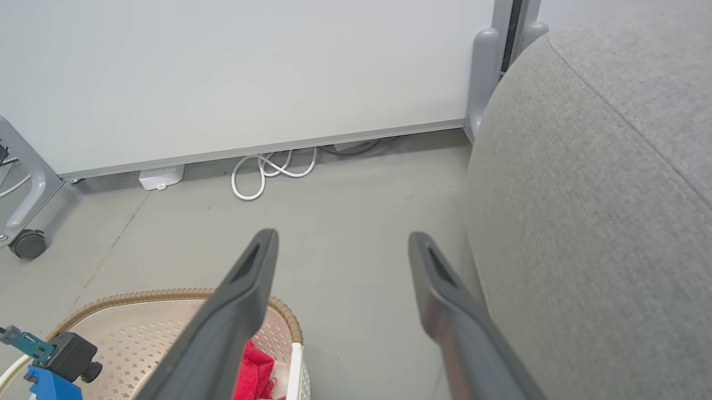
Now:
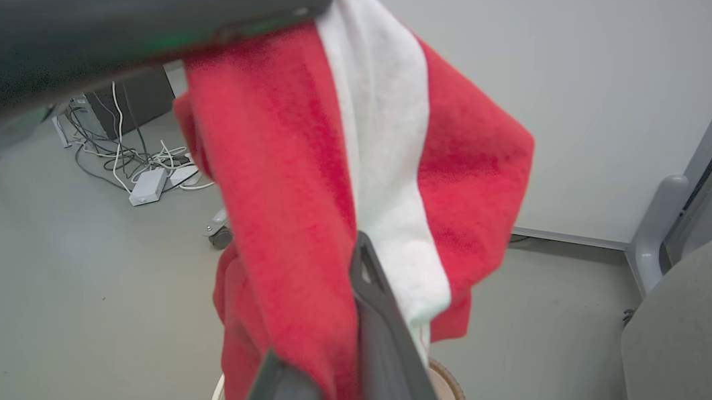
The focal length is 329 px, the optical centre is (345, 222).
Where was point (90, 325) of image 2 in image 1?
out of view
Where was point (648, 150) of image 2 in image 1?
[451, 5]
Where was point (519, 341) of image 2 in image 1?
[382, 244]
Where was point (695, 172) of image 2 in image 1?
[502, 23]
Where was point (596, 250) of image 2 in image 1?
[442, 137]
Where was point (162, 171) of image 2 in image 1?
out of view
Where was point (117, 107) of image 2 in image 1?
out of view
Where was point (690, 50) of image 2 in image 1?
out of view
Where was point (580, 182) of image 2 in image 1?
[400, 61]
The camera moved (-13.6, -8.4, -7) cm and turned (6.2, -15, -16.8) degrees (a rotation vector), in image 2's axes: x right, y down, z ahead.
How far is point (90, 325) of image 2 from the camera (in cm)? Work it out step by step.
Same point in image 1: out of view, so can't triangulate
Depth: about 73.1 cm
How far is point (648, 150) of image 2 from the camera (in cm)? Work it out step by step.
Same point in image 1: (451, 5)
Lens distortion: too large to triangulate
Depth: about 53.2 cm
